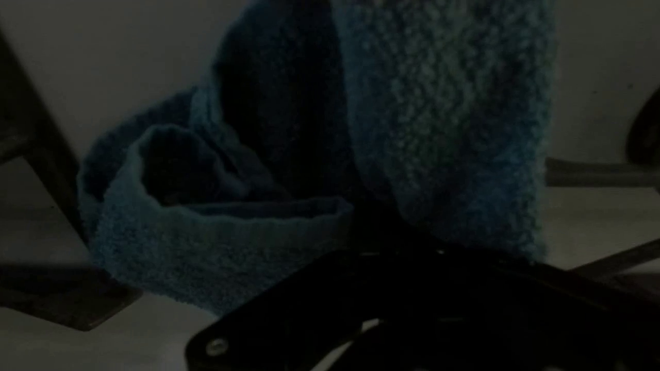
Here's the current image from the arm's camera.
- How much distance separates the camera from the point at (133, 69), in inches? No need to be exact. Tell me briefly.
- The estimated depth of the point at (133, 69) from the camera is 5in.
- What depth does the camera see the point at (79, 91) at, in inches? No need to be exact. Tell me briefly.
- The point at (79, 91) has a depth from the camera of 5in.
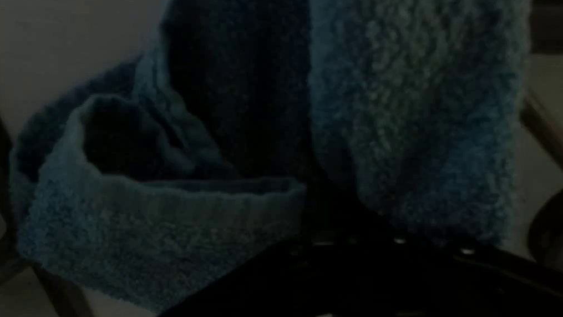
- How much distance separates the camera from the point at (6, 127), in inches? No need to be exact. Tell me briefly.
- The estimated depth of the point at (6, 127) from the camera is 6in.
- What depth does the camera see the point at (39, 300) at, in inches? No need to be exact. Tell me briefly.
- The point at (39, 300) has a depth from the camera of 9in.
